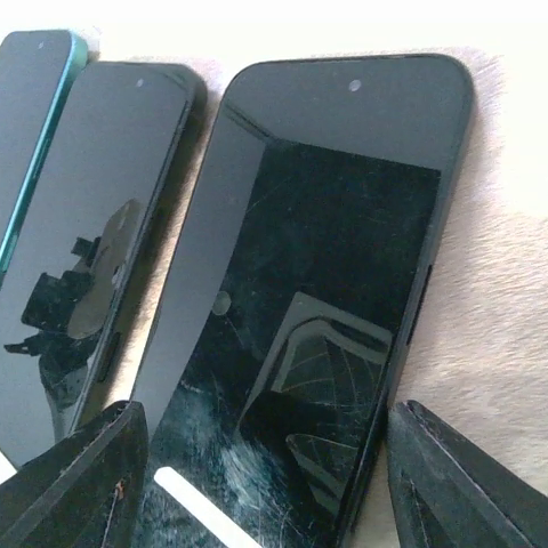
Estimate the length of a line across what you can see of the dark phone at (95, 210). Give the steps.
Physical size ≈ 14.4 cm
Opposite edges: (7, 457), (148, 64)
Apparent size = sqrt((148 - 7)^2 + (457 - 64)^2) = 418 px
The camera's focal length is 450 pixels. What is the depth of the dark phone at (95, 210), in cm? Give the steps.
Depth = focal length * physical size / apparent size = 450 * 14.4 / 418 = 15.5 cm
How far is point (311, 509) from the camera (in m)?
0.094
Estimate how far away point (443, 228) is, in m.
0.098
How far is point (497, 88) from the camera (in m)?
0.100
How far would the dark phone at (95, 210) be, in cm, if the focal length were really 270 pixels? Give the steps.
Depth = focal length * physical size / apparent size = 270 * 14.4 / 418 = 9.3 cm
